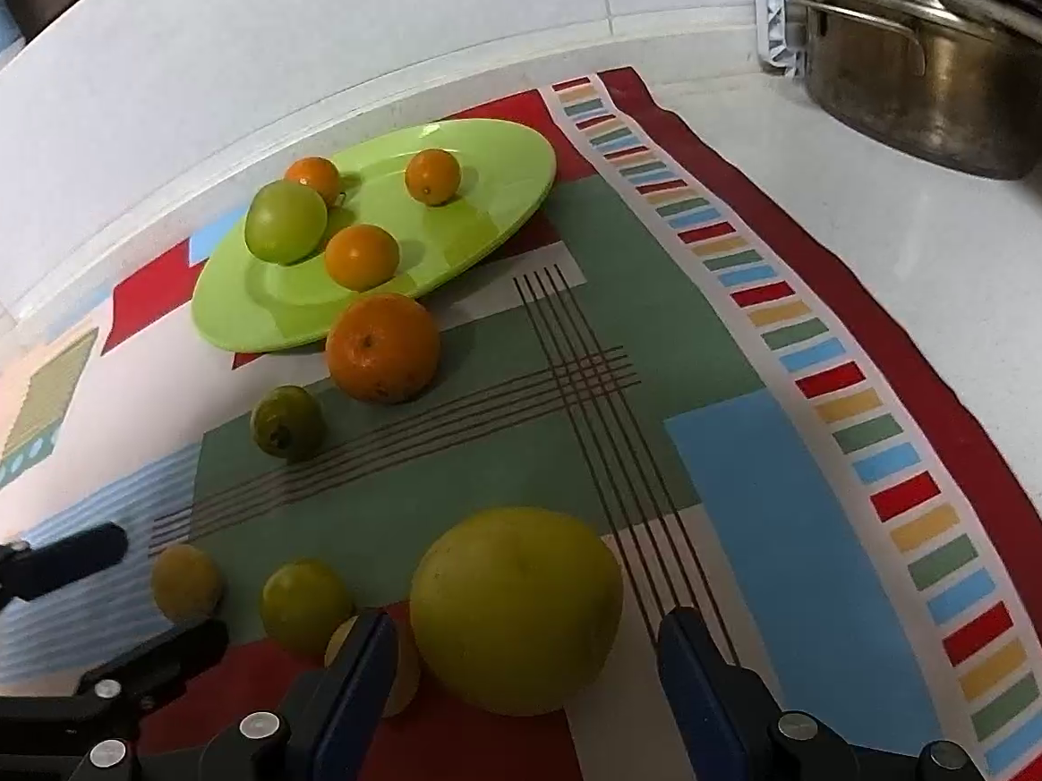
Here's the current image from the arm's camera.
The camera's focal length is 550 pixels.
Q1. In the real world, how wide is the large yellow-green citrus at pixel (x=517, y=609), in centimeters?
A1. 4.7

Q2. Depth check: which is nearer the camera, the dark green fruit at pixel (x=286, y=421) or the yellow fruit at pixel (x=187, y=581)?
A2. yellow fruit

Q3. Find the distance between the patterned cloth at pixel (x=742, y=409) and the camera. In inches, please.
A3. 6.8

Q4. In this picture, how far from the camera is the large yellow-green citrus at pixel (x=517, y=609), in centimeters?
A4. 10.6

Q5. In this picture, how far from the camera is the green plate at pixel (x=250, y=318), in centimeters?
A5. 24.9

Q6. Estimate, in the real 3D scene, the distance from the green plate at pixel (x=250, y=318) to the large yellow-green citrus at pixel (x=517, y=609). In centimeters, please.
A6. 22.6

